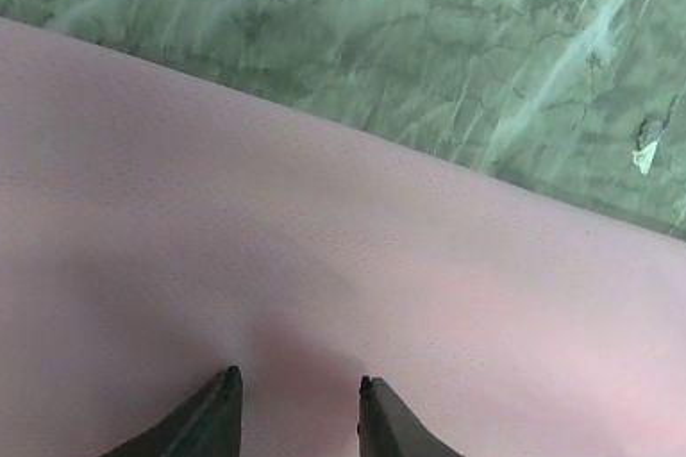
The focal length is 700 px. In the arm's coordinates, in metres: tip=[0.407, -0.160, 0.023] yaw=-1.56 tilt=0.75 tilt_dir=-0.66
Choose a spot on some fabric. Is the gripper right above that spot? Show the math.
Fabric: pixel (24, 231)
Spot straight below the gripper: (279, 375)
Error right in the image: about -0.049 m
Error up in the image: about 0.038 m
Image right, in the arm's axes = (cos(yaw), sin(yaw)) = (cos(-1.56), sin(-1.56)) = (0.011, -1.000)
Image up, in the arm's axes = (-sin(yaw), cos(yaw)) = (1.000, 0.011)
Move = error right * image right + error up * image up = -0.049 * (0.011, -1.000) + 0.038 * (1.000, 0.011) = (0.037, 0.049) m
New position = tip + move = (0.407, -0.160) + (0.037, 0.049) = (0.444, -0.111) m
Distance to move = sqrt(0.037^2 + 0.049^2) = 0.061 m
Lined up (within 0.02 m)? 0.061 >= 0.02, so no
